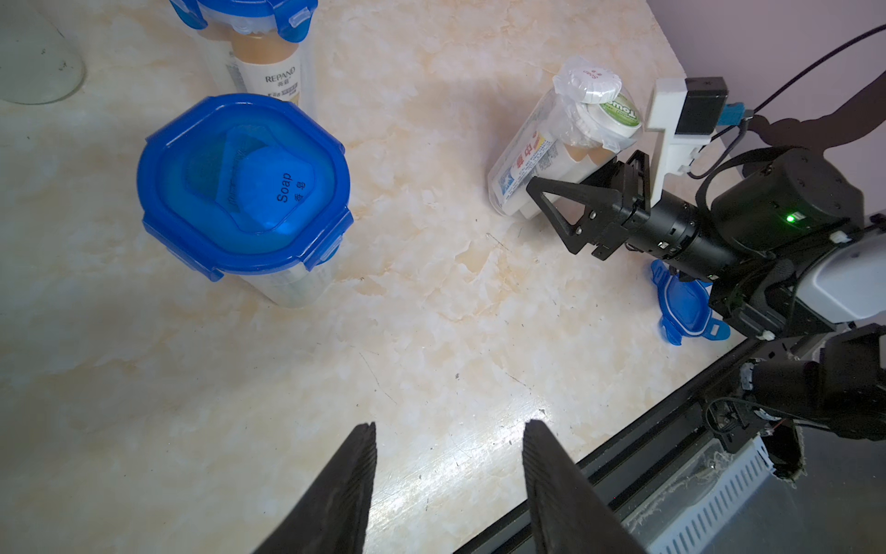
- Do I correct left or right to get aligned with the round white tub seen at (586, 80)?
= right
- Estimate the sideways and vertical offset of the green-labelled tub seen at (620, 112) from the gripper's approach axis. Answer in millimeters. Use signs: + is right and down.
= 137, -79
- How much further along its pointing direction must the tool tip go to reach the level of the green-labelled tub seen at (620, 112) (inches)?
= 8.1
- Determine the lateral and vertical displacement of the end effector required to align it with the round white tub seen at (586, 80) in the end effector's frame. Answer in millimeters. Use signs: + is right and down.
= 109, -100
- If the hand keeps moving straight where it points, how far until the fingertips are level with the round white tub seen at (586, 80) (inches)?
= 8.4
